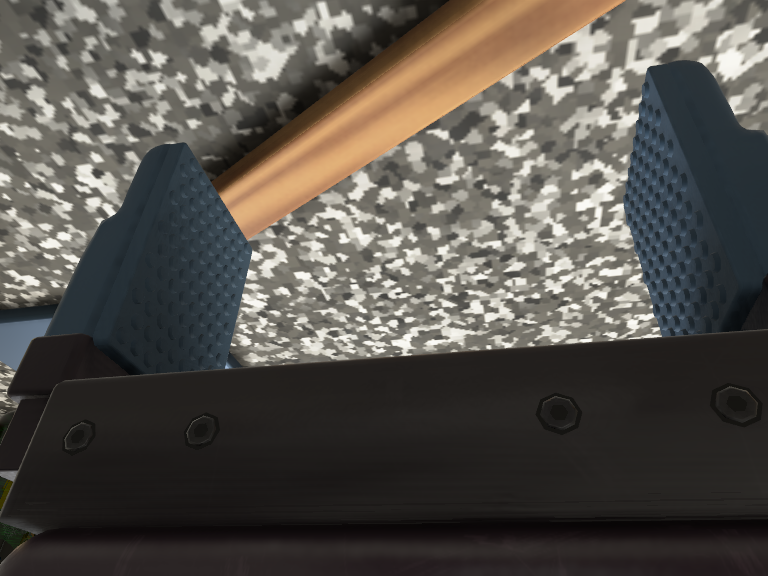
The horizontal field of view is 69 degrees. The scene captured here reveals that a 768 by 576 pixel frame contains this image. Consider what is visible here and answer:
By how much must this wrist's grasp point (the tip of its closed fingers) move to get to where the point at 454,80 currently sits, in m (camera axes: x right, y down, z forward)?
(0.012, -0.028, 0.017)

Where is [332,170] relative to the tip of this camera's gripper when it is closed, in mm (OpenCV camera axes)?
(-23, -10, 43)

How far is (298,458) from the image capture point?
0.213 feet

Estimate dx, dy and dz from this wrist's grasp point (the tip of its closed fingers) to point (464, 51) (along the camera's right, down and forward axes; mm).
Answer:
(13, -33, 10)

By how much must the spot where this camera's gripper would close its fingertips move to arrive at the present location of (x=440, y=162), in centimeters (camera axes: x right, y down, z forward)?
(1.2, -1.5, 5.3)

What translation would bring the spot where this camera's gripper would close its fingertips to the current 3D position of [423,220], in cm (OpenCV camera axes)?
(0.8, 0.1, 7.6)

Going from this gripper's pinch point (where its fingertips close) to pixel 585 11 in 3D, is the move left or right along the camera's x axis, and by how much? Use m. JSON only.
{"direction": "right", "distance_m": 0.040}

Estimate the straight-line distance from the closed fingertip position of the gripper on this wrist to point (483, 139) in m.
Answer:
0.055

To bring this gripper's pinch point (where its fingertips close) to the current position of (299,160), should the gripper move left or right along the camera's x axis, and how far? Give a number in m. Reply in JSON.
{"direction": "left", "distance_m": 0.032}

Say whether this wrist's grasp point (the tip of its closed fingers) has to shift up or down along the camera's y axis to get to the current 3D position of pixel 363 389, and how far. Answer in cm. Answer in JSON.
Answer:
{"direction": "down", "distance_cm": 3.9}

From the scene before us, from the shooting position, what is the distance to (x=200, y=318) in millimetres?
121

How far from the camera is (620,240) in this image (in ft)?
0.687

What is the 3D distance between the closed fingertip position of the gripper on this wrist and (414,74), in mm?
33

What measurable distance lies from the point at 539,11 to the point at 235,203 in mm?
108

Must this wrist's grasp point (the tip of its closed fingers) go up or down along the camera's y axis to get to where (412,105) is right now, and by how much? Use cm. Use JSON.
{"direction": "up", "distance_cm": 2.4}

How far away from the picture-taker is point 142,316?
0.332ft

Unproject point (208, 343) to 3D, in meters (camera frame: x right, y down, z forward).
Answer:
(-0.039, 0.012, 0.124)

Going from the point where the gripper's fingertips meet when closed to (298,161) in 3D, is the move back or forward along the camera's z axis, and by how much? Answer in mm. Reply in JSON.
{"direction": "forward", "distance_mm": 41}

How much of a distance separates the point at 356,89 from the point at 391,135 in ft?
0.056
